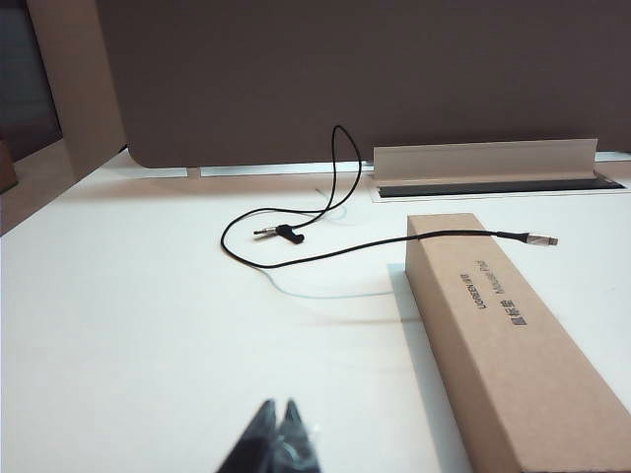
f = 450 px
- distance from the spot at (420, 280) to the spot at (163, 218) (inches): 16.0
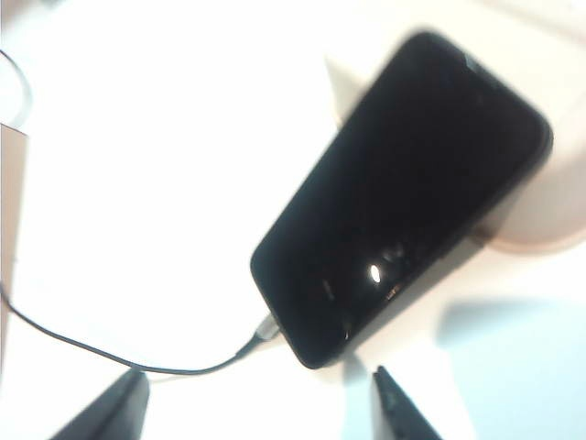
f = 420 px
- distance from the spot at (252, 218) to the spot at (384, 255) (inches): 4.9
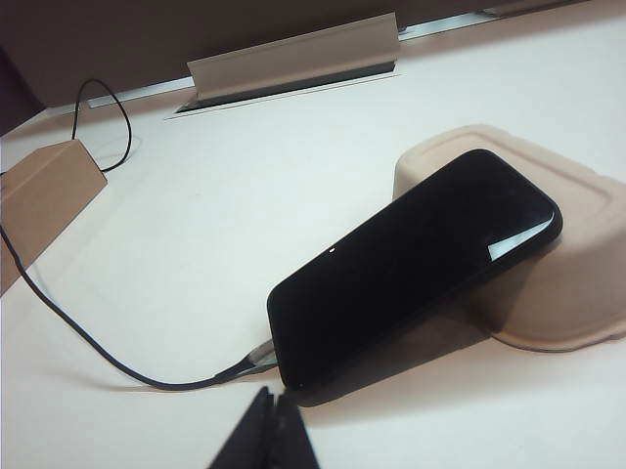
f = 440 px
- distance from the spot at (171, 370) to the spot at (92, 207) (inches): 12.8
